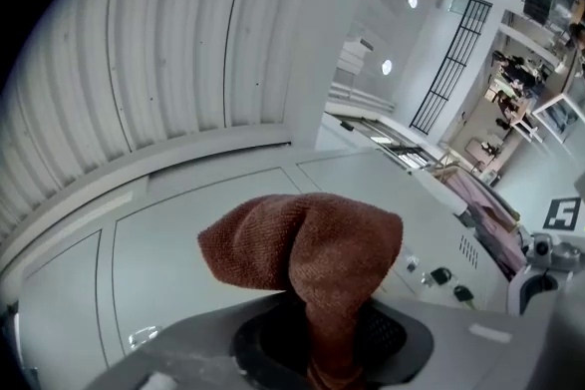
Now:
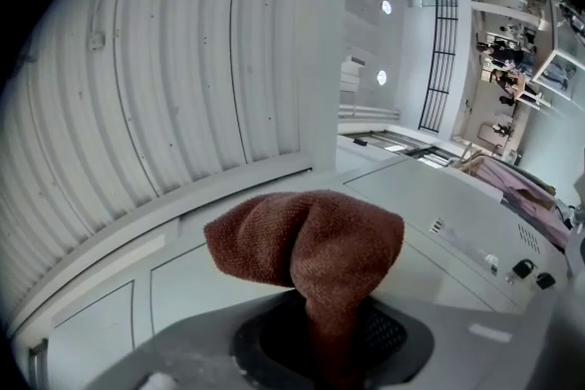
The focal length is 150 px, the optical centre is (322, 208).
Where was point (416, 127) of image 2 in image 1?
[407, 124]
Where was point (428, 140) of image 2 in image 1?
[415, 139]
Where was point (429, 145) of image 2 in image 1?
[415, 144]
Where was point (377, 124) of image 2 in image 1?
[370, 112]
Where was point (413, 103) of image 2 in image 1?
[410, 100]
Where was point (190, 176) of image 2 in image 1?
[166, 133]
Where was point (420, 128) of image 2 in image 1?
[411, 126]
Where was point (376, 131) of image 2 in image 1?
[367, 118]
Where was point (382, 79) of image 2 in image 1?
[386, 69]
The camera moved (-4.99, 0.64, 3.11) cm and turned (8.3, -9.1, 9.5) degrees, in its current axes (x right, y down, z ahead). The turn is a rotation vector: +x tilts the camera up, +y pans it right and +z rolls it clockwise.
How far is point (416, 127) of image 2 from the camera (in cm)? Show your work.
Match in image 1: (407, 124)
Lens distortion: too large to triangulate
Depth by eye ≈ 427.2 cm
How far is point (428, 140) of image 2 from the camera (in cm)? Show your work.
Match in image 1: (415, 139)
Lens distortion: too large to triangulate
Depth by eye ≈ 382.0 cm
